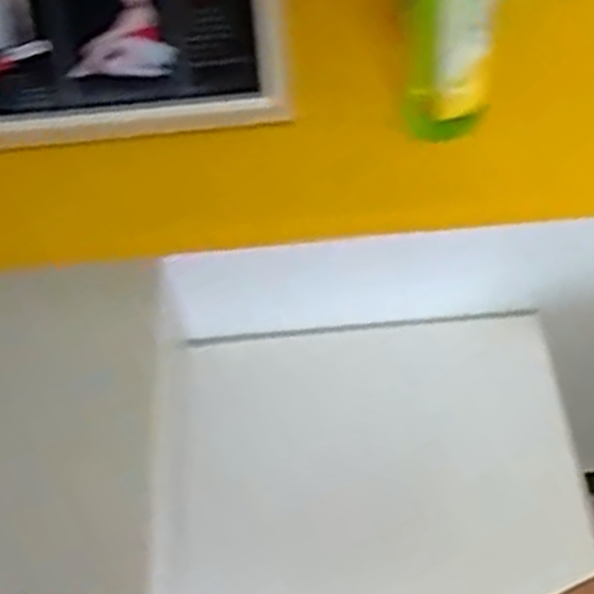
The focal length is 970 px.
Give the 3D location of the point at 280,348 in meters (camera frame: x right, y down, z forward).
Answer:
(-0.018, 0.056, 1.084)

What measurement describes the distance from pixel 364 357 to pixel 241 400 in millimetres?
146

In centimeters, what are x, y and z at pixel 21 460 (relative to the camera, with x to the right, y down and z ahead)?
(-22.4, 13.2, 81.0)

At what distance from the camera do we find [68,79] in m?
0.529

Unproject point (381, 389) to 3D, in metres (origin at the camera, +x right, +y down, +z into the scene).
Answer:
(0.096, 0.105, 1.114)

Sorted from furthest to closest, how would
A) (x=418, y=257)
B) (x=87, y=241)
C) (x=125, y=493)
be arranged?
(x=418, y=257) > (x=125, y=493) > (x=87, y=241)

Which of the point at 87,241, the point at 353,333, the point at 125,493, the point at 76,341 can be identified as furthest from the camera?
the point at 353,333

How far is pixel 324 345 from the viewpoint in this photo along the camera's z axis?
109.3cm

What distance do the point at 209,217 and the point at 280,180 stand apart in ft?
0.146

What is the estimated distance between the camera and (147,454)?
0.822 metres

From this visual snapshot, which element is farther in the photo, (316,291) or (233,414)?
(233,414)

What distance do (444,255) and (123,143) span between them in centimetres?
52.0

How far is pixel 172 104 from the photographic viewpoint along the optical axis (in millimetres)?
535

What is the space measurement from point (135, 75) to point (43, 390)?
34.1 centimetres

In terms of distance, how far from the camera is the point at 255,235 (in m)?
0.516

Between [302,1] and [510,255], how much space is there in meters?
0.477

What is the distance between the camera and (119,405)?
798 mm

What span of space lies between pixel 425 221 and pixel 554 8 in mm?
183

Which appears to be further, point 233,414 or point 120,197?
point 233,414

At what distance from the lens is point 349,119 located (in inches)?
22.35

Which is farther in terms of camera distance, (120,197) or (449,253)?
(449,253)

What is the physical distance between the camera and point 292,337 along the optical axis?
3.540 feet

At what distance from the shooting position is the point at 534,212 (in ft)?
1.695
